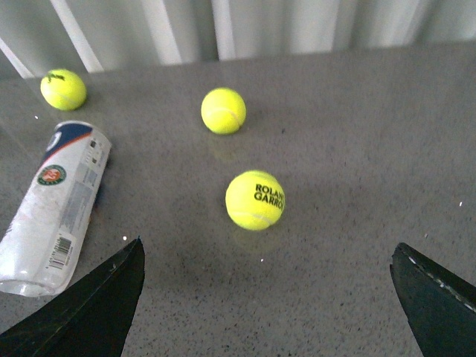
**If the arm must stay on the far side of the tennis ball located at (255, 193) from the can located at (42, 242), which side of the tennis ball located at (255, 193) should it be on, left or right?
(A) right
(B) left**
(A) right

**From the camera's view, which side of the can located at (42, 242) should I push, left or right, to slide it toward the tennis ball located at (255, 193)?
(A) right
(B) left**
(B) left

